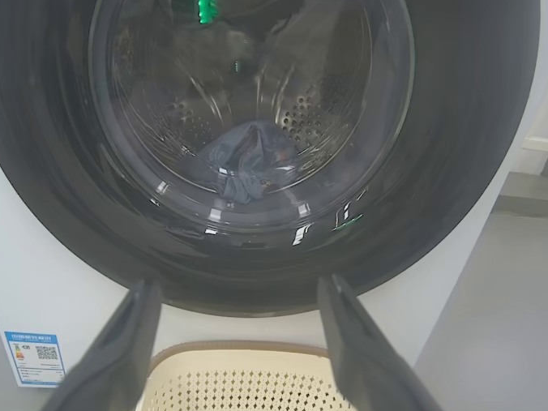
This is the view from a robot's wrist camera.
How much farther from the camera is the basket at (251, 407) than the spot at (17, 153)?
20.1 centimetres
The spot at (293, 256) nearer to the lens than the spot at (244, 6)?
no
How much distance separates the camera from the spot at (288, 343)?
53.5 centimetres
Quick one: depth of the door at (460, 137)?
37.9 centimetres
